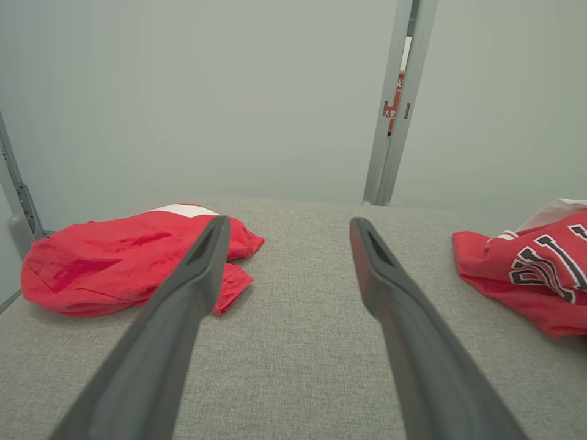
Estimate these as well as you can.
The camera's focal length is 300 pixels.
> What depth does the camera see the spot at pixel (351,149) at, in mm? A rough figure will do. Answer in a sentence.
The estimated depth of the spot at pixel (351,149) from the camera is 745 millimetres.
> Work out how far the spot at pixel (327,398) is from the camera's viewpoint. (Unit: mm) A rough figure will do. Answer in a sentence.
The image puts the spot at pixel (327,398) at a depth of 214 millimetres.
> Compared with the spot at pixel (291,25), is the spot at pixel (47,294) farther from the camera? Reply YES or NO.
NO
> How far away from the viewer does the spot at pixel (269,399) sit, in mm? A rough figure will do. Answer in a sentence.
The spot at pixel (269,399) is at a depth of 210 millimetres.
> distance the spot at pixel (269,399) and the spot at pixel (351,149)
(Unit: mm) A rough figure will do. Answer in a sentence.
The vector from the spot at pixel (269,399) to the spot at pixel (351,149) has a length of 635 millimetres.
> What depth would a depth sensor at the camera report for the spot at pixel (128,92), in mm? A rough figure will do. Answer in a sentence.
Looking through the camera, the spot at pixel (128,92) is about 679 millimetres away.
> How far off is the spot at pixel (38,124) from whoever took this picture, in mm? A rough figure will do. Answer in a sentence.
The depth of the spot at pixel (38,124) is 707 millimetres.
